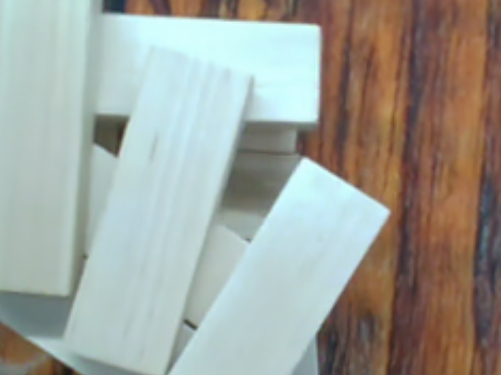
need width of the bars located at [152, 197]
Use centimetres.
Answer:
2.5 cm.
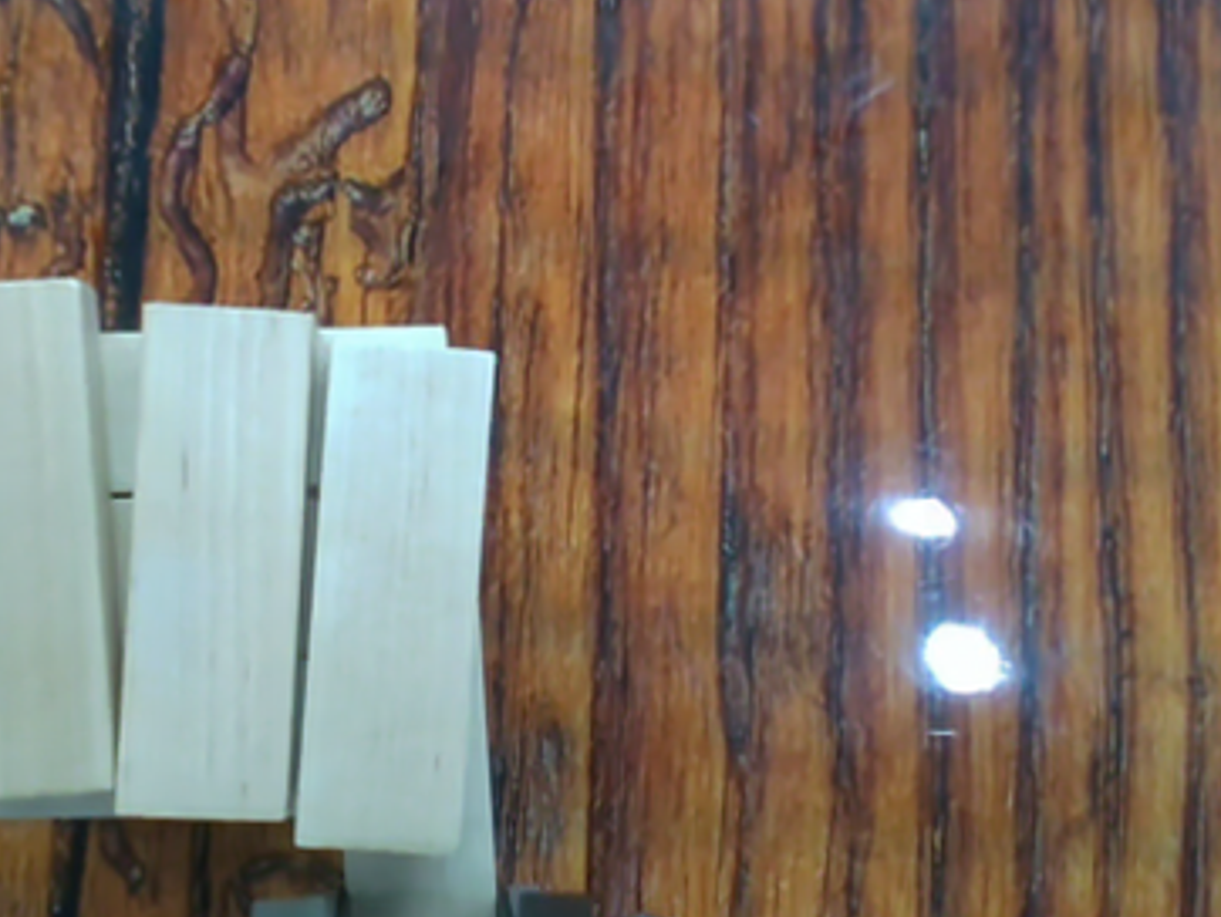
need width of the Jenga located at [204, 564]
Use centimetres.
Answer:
2.5 cm.
